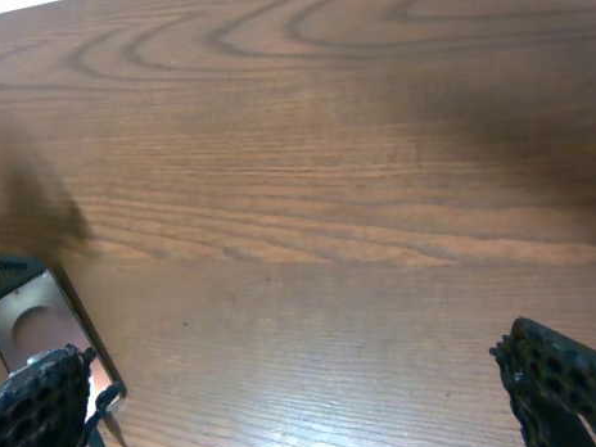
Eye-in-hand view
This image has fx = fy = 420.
* **true distance point column 258, row 63 to point column 254, row 68 (centimetres):** 0.7
* **point column 242, row 90 camera depth (centimetres):** 43.6
* **range to point column 46, row 144 (centimetres):** 49.2
* **point column 176, row 362 observed depth (centimetres):** 38.6
